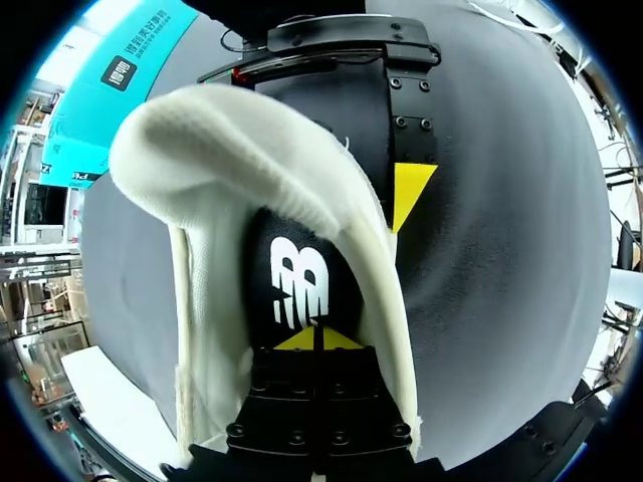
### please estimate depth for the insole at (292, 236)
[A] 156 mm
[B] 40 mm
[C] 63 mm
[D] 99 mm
D

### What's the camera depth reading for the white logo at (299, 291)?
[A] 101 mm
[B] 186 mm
A

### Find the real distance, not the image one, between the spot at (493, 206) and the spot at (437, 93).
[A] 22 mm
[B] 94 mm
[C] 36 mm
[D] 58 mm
B

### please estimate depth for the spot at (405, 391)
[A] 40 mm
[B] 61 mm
B

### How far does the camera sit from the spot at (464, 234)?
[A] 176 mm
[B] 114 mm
B

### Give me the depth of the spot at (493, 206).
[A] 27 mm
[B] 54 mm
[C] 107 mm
C

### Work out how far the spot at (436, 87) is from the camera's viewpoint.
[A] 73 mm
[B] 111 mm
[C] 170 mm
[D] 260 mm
B

